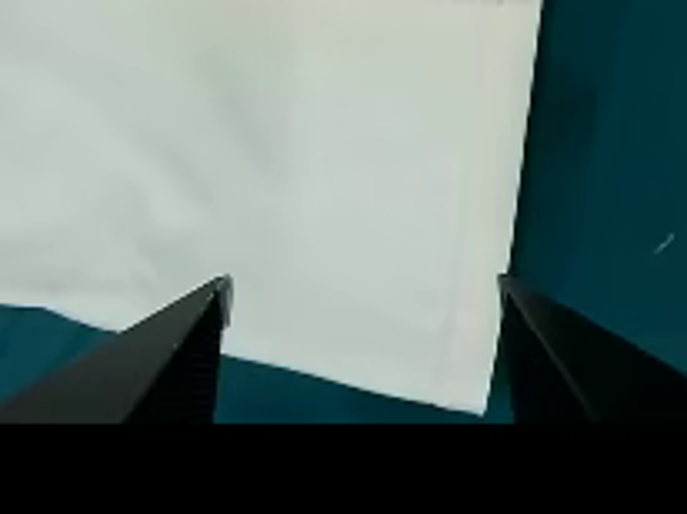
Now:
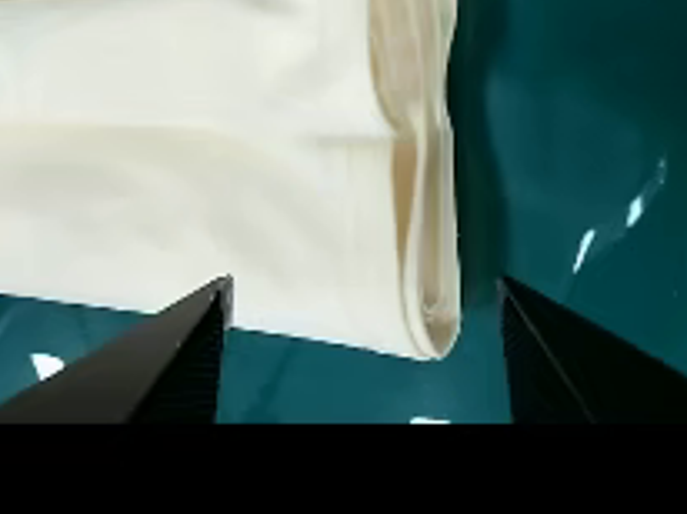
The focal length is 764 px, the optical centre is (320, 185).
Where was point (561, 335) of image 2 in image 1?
on the gripper
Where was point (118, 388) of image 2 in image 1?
on the gripper
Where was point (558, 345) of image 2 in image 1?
on the gripper
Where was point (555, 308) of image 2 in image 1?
on the gripper
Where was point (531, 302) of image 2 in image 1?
on the gripper
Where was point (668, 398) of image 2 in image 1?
on the gripper
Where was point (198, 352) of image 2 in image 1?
on the gripper
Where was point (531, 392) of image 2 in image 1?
on the gripper
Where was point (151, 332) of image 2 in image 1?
on the gripper
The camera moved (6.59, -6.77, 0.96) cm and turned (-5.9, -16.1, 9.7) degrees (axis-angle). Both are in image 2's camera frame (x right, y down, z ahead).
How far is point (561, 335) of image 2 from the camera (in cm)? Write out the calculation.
Same point in image 1: it moves with the camera, so can't triangulate
Depth ≈ 13.5 cm
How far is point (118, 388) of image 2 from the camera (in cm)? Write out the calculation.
Same point in image 1: it moves with the camera, so can't triangulate
Depth ≈ 11.6 cm
